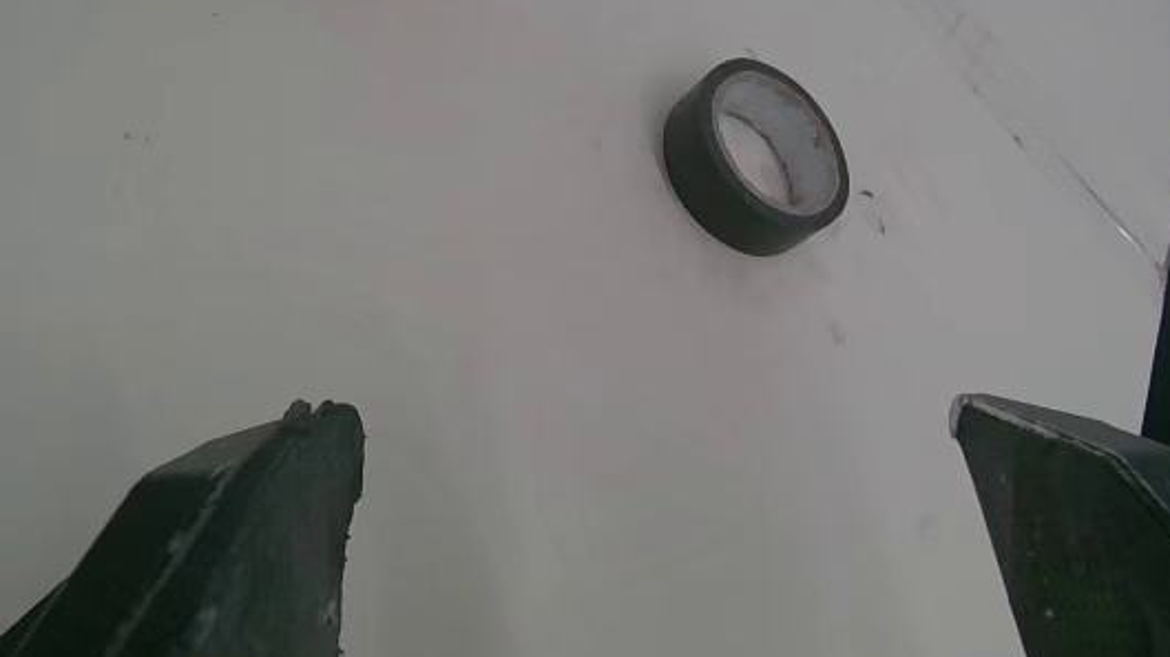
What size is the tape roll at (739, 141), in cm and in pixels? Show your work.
True span ~ 4.8 cm
Endpoints: (695, 86), (813, 233)
Span in pixels = sqrt((813 - 695)**2 + (233 - 86)**2) = 189 px
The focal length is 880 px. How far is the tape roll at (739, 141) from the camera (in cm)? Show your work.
Distance = focal length * true span / span in pixels = 880 * 4.8 / 189 = 22.3 cm
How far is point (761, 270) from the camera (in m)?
0.228
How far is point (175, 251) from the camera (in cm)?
14.9
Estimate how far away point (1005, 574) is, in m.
0.090
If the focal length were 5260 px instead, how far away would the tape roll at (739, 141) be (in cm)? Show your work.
Distance = focal length * true span / span in pixels = 5260 * 4.8 / 189 = 133.6 cm
